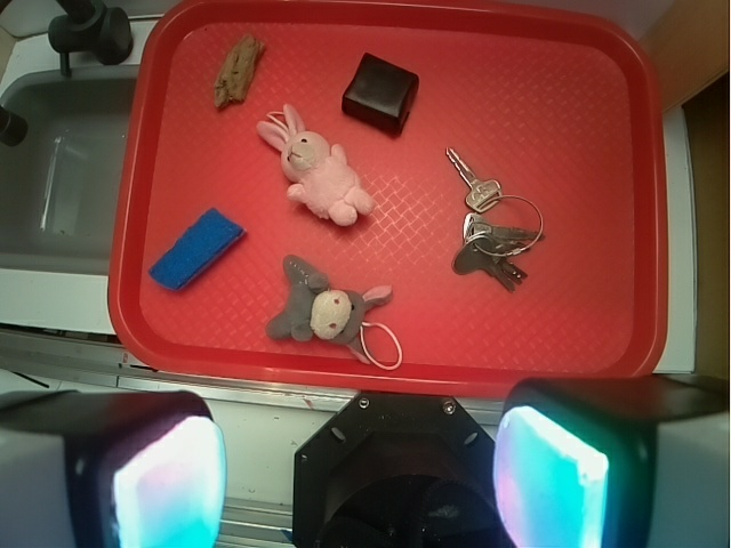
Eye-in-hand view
[INFO] the blue sponge overall length: 68 mm.
[INFO] camera depth of the blue sponge: 270 mm.
[INFO] distance from camera to the orange tray: 277 mm.
[INFO] the blue sponge measured width: 31 mm.
[INFO] the blue sponge located at [197, 249] distance from the orange tray located at [639, 227]: 335 mm.
